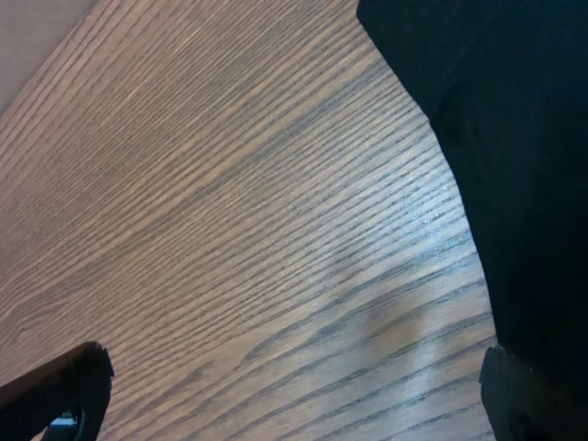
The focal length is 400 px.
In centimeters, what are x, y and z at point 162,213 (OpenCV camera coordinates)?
(-7.8, -0.4, 23.7)

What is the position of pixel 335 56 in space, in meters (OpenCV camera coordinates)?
(0.020, -0.079, 0.190)

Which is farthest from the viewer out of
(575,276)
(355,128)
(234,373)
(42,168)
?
(42,168)

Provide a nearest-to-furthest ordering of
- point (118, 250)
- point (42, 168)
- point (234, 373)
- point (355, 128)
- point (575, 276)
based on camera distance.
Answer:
point (575, 276), point (355, 128), point (234, 373), point (118, 250), point (42, 168)

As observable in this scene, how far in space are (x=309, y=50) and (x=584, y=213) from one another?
13.8cm

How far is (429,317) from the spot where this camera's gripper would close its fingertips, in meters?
0.091

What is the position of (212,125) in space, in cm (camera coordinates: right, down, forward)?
(-4.5, -5.3, 22.2)

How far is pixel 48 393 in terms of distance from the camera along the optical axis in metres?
0.072

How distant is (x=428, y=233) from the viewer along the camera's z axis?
6.61 inches

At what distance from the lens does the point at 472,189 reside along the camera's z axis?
157 mm

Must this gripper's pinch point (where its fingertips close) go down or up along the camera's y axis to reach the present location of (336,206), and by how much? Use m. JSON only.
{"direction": "up", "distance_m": 0.041}

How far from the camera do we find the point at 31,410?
6.8 centimetres

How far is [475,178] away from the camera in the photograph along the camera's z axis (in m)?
0.153

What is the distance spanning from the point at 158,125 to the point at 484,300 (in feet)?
0.655

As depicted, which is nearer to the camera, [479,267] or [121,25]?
[479,267]

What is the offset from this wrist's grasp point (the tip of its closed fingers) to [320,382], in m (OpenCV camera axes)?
(0.012, 0.042, 0.092)

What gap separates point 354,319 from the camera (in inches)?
7.13

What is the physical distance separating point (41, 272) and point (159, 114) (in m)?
0.154

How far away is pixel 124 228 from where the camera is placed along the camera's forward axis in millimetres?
251

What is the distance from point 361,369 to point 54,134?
26.6 centimetres

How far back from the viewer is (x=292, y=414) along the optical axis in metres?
0.193

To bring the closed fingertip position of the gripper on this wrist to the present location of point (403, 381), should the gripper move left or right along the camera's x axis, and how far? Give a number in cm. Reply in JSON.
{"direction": "right", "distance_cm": 4.7}

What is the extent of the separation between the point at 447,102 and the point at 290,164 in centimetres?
7.7

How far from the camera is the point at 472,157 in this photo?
6.05 inches

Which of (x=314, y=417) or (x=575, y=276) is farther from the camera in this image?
(x=314, y=417)

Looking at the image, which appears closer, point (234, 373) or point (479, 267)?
point (479, 267)

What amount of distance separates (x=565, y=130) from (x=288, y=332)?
0.468 ft
